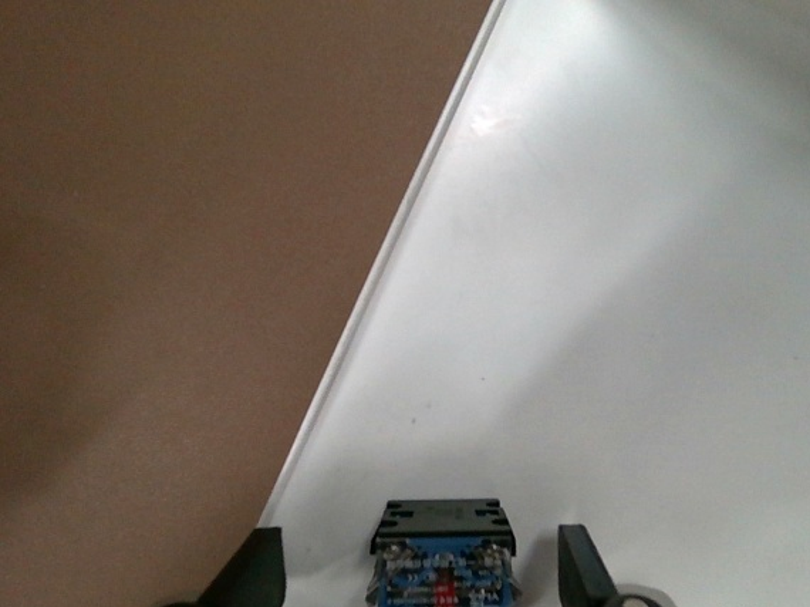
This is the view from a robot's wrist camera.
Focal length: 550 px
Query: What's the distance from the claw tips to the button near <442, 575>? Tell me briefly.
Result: The button near <442, 575> lies roughly 0.018 metres from the fingertips.
